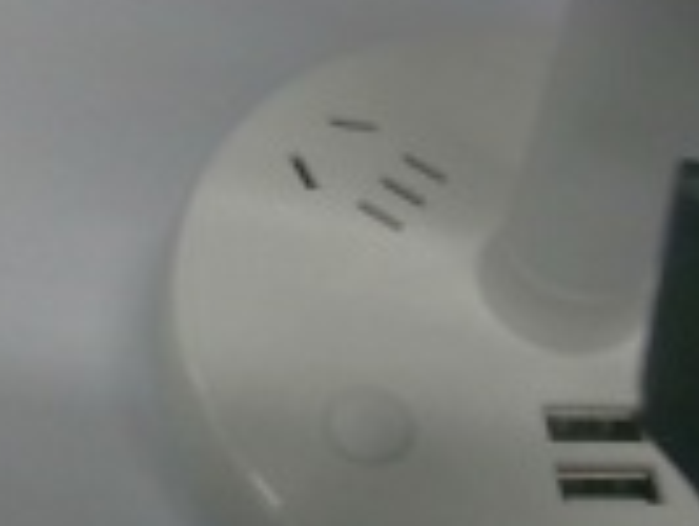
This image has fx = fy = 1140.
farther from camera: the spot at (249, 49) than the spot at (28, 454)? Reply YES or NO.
YES
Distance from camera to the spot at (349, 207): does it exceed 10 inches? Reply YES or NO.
NO
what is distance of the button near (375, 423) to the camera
6.3 inches
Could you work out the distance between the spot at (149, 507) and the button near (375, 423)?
1.7 inches
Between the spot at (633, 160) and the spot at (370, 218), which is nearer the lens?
the spot at (633, 160)
